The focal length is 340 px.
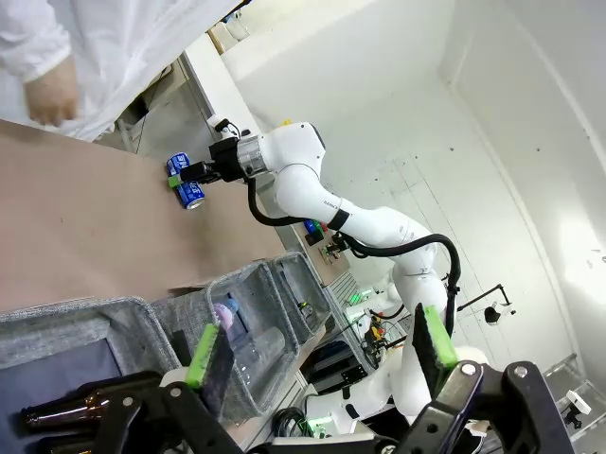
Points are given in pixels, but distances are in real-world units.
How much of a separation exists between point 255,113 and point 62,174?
2.206 meters

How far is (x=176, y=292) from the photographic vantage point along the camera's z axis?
578mm

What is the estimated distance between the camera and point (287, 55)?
201.3 cm

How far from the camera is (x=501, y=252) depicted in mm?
3399

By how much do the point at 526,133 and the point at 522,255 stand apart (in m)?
1.510

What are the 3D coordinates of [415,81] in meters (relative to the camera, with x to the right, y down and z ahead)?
(1.251, -1.678, 3.440)

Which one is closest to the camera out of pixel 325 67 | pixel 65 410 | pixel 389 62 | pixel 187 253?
pixel 65 410

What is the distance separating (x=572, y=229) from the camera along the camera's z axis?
2.427m

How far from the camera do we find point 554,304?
3216mm

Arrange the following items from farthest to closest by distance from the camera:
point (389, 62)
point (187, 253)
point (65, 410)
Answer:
point (389, 62), point (187, 253), point (65, 410)

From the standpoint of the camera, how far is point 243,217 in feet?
3.435

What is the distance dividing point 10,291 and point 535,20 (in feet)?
8.466

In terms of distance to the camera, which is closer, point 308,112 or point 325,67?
point 325,67

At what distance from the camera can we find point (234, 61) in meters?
2.010

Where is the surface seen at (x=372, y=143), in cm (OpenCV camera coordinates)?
(78.3, -100.2, 372.7)

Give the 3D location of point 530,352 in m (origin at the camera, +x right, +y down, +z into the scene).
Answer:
(2.731, 1.442, 3.305)

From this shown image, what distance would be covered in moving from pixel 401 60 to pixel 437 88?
3.230 ft

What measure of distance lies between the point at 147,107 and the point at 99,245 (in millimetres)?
2234

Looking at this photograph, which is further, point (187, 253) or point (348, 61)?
point (348, 61)

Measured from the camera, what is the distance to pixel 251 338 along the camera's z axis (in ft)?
2.288

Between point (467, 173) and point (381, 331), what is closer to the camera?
point (381, 331)

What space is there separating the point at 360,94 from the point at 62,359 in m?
3.291

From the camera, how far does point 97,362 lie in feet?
1.160
